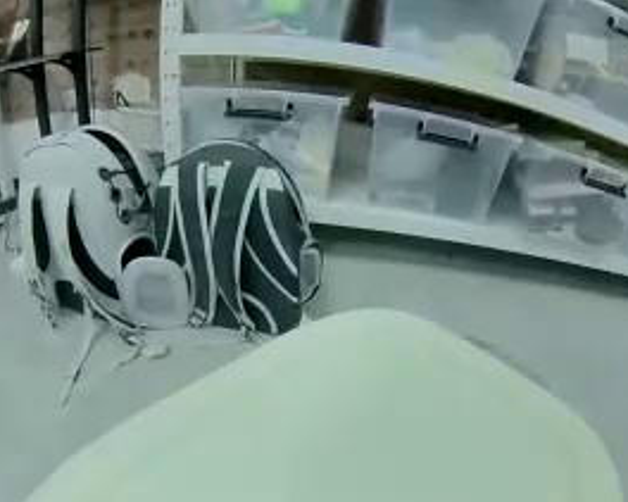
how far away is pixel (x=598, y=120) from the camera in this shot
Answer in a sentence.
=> Pixel (x=598, y=120) sits about 32.8 inches away.
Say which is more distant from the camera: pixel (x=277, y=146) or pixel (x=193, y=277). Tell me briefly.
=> Pixel (x=277, y=146), by depth.
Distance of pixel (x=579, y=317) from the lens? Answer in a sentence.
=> The camera is 38.0 inches from pixel (x=579, y=317).
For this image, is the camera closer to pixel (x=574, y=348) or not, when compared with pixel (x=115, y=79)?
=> Yes
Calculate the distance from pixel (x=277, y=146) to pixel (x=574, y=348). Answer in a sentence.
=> They're about 40.0 inches apart.
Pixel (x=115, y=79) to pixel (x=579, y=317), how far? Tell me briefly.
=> approx 80.7 inches
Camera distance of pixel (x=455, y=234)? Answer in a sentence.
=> I'd say 41.6 inches.
